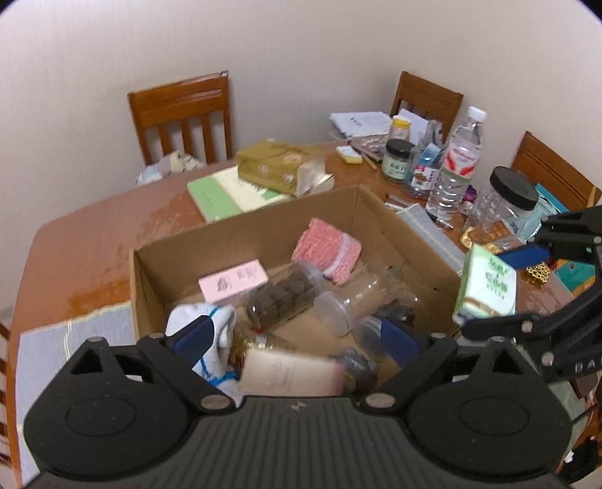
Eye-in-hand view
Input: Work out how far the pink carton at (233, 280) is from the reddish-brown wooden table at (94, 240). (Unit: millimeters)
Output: about 314 millimeters
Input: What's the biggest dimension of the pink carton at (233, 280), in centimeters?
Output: about 8.0 centimeters
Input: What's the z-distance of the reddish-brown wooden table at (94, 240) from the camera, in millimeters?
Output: about 415 millimeters
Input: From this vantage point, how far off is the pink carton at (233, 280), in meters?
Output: about 0.329 meters
